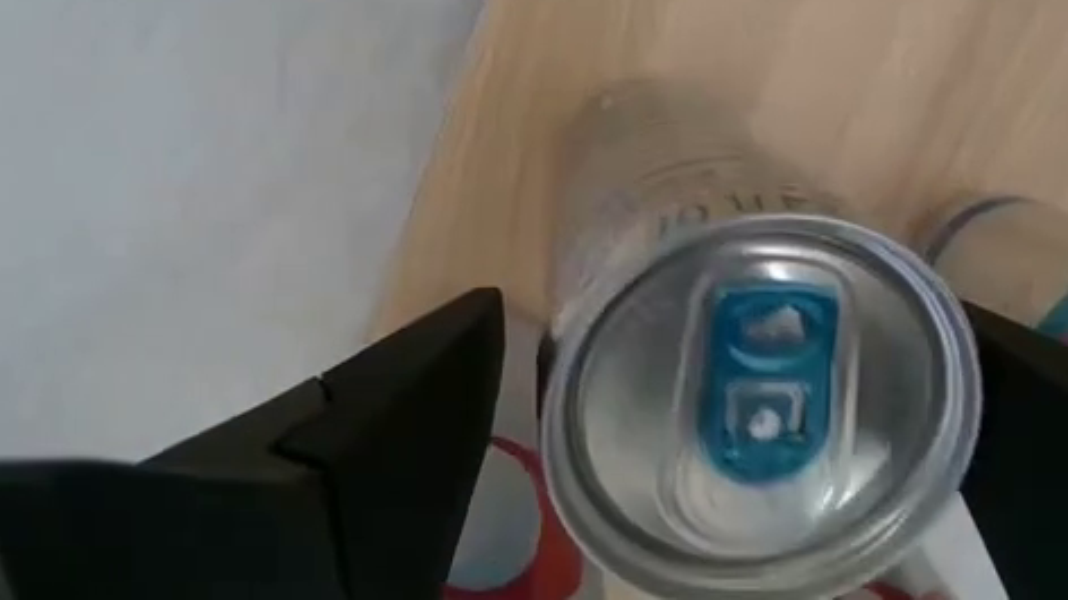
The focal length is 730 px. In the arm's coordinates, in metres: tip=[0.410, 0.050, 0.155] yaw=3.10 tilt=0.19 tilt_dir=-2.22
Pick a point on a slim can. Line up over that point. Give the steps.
Slim can: pixel (752, 379)
Spot straight below the gripper: (705, 323)
Offset right in the image: about 0.001 m
Offset up in the image: about 0.002 m
Image right, in the arm's axes = (cos(yaw), sin(yaw)) = (cos(3.10), sin(3.10)) = (-0.999, 0.042)
Image up, in the arm's axes = (-sin(yaw), cos(yaw)) = (-0.042, -0.999)
Move = offset right * image right + offset up * image up = 0.001 * (-0.999, 0.042) + 0.002 * (-0.042, -0.999) = (-0.001, -0.002) m
Goal = tip + move = (0.410, 0.050) + (-0.001, -0.002) = (0.409, 0.048) m
Length of the move = sqrt((-0.001)^2 + (-0.002)^2) = 0.002 m
Lined up to begin with (within 0.02 m)? 0.002 < 0.02, so yes
